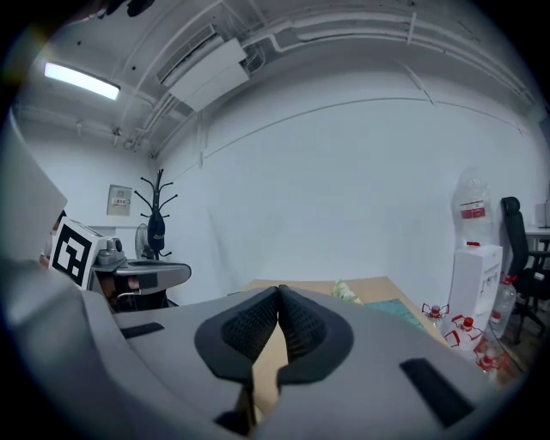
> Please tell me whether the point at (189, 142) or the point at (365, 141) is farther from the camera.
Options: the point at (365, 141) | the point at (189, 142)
the point at (189, 142)
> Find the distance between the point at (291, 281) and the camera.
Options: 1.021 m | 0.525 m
1.021 m
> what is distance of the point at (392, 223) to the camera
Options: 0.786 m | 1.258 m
0.786 m
